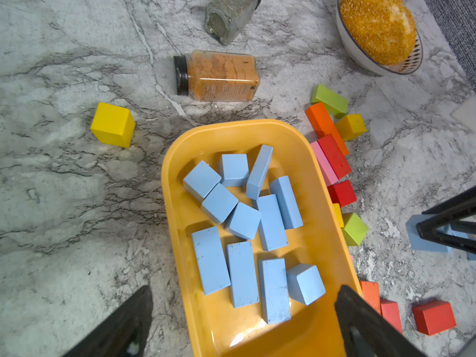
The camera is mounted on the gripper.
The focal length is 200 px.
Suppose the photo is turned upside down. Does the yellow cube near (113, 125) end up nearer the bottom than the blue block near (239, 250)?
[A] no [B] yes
B
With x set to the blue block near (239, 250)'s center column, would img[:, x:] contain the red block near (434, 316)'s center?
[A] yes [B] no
A
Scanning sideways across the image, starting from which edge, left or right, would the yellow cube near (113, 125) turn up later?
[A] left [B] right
B
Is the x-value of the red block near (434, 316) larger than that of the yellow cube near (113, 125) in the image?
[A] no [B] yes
B
